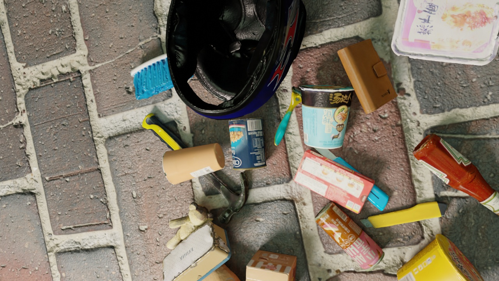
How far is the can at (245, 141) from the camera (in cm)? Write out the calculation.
Opposite edges: (244, 118), (249, 169)
Real size across the view ≈ 11.2 cm
Apparent size = sqrt((249 - 244)^2 + (169 - 118)^2) = 51 px
Focal length ≈ 360 px
Depth = focal length * real size / apparent size = 360 * 11.2 / 51 = 79.1 cm
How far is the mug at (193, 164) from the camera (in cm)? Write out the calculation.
Opposite edges: (162, 169), (224, 158)
Real size across the view ≈ 14.0 cm
Apparent size = sqrt((224 - 162)^2 + (169 - 158)^2) = 63 px
Depth = focal length * real size / apparent size = 360 * 14.0 / 63 = 80.0 cm
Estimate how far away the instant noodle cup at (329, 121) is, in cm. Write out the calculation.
Opposite edges: (326, 85), (326, 149)
Real size across the view ≈ 12.9 cm
Apparent size = 149 - 85 = 64 px
Depth = focal length * real size / apparent size = 360 * 12.9 / 64 = 72.6 cm
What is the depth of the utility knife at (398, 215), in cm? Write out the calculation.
Opposite edges: (362, 223), (447, 207)
Real size across the view ≈ 17.6 cm
Apparent size = sqrt((447 - 362)^2 + (223 - 207)^2) = 86 px
Depth = focal length * real size / apparent size = 360 * 17.6 / 86 = 73.7 cm
